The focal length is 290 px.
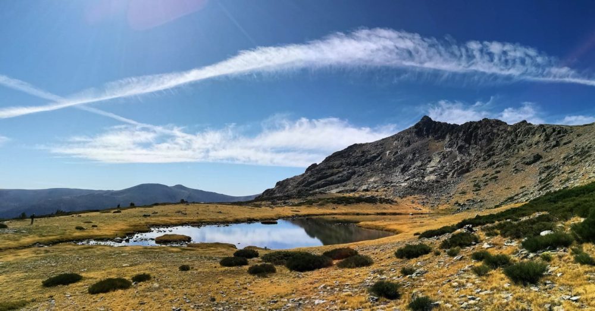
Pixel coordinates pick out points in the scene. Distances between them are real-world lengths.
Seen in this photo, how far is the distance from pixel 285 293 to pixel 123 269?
18.0 meters

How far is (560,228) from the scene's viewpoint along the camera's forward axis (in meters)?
17.0

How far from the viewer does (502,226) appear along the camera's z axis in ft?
72.4

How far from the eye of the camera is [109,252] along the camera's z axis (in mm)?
37594

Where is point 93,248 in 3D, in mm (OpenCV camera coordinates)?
(-28702, 13073, 40625)

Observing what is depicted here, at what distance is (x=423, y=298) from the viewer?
515 inches

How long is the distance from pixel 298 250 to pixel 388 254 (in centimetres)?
1619

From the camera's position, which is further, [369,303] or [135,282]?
[135,282]

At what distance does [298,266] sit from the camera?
1034 inches

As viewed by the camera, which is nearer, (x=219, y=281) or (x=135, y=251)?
(x=219, y=281)

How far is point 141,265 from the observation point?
2895 centimetres

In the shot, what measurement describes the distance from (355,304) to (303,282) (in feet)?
23.5

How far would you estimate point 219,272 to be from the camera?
85.1ft

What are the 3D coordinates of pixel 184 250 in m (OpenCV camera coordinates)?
(-16.21, 13.61, 41.25)

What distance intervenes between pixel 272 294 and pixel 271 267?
712 centimetres

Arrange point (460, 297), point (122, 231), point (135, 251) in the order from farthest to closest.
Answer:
point (122, 231) → point (135, 251) → point (460, 297)

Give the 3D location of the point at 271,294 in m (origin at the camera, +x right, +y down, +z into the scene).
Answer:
(-1.70, 9.16, 18.97)

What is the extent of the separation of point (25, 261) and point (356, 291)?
35.3 metres

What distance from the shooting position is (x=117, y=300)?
18.5 metres

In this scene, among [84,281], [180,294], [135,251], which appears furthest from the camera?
[135,251]

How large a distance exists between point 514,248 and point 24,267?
1639 inches

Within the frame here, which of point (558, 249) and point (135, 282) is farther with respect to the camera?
point (135, 282)

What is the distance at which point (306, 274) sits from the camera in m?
24.3
